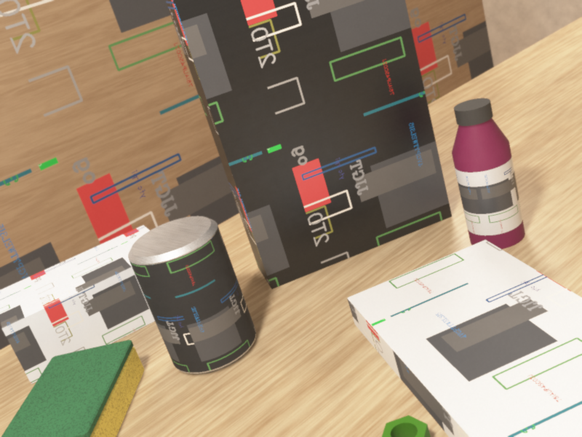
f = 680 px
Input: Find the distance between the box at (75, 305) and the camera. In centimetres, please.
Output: 61.8 centimetres
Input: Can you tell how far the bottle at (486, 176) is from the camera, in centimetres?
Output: 56.8 centimetres
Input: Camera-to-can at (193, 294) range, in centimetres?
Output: 51.9 centimetres
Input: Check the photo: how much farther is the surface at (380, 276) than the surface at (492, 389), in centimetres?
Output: 21.3 centimetres
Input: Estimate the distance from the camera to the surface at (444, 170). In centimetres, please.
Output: 79.5 centimetres
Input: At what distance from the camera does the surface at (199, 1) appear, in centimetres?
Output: 55.3 centimetres
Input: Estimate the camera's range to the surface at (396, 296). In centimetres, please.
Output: 52.2 centimetres
